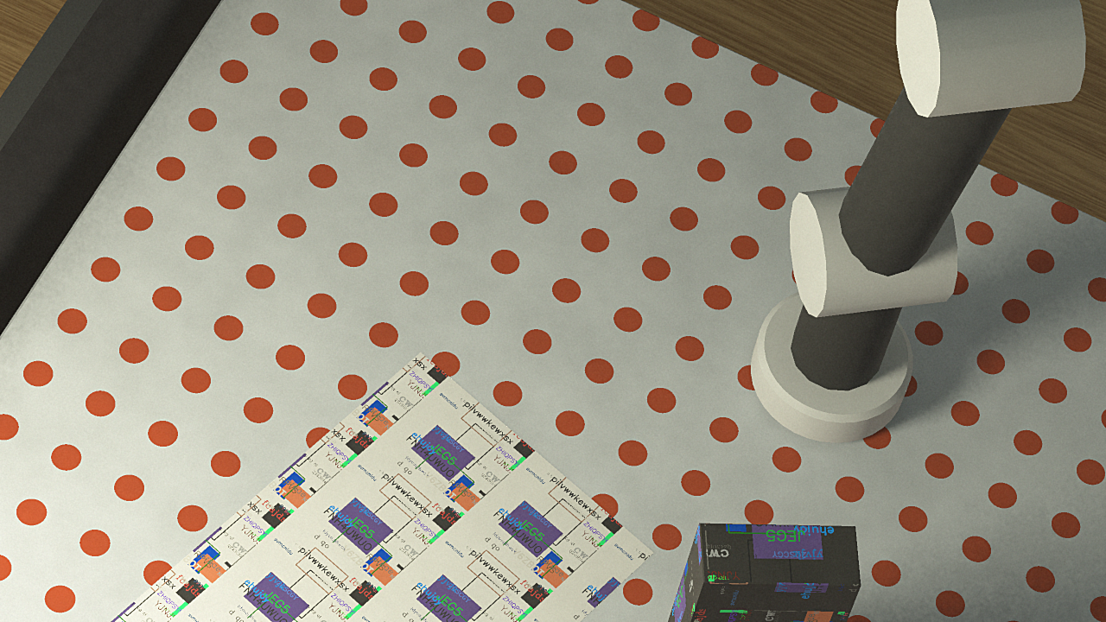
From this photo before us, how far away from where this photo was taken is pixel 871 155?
259.2 centimetres

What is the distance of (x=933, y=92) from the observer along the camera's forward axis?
2.410 m

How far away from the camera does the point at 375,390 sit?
280.7 cm

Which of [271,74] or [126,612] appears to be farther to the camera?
[271,74]

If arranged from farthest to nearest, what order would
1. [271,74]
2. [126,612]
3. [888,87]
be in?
[888,87]
[271,74]
[126,612]

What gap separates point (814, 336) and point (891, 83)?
1161mm

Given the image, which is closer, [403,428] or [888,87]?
[403,428]

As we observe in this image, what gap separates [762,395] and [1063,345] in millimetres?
221

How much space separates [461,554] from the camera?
275.1 cm

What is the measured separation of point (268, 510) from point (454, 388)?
157 mm

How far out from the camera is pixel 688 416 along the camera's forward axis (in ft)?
9.273

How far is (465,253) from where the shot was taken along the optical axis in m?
2.872

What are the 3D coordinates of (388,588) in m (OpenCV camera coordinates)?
(-0.106, 0.179, 2.732)

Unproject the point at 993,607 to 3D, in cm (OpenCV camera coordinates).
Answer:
(28.9, 19.5, 277.9)

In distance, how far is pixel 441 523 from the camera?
9.059 ft

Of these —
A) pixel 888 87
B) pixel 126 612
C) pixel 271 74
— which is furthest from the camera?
pixel 888 87

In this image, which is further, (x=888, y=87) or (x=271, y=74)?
(x=888, y=87)

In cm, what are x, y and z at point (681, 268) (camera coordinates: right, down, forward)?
(8.7, -2.9, 288.7)

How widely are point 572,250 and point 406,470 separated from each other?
210 mm

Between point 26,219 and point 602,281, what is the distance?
0.390m

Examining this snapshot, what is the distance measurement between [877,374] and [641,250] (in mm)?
190

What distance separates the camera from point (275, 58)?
2.936 metres

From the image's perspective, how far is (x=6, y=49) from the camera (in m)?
3.804
